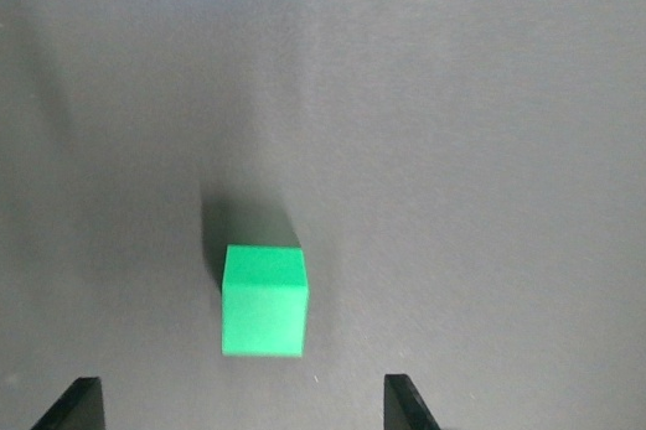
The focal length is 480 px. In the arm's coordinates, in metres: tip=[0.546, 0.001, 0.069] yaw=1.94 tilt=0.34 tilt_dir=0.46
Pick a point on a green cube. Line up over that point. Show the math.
Green cube: at (263, 299)
Going straight down, the gripper lands at: (247, 337)
Gap right in the picture ≈ 0.008 m
Gap up in the picture ≈ 0.017 m
Picture right, in the arm's axes = (cos(yaw), sin(yaw)) = (cos(1.94), sin(1.94)) = (-0.361, 0.933)
Picture up, in the arm's axes = (-sin(yaw), cos(yaw)) = (-0.933, -0.361)
Move = gap right × picture right + gap up × picture up = 0.008 × (-0.361, 0.933) + 0.017 × (-0.933, -0.361) = (-0.019, 0.001) m
Target = tip + move = (0.546, 0.001) + (-0.019, 0.001) = (0.527, 0.002) m
Length of the move = √((-0.019)² + 0.001²) = 0.019 m
Lined up to begin with (within 0.02 m)? 0.019 < 0.02, so yes
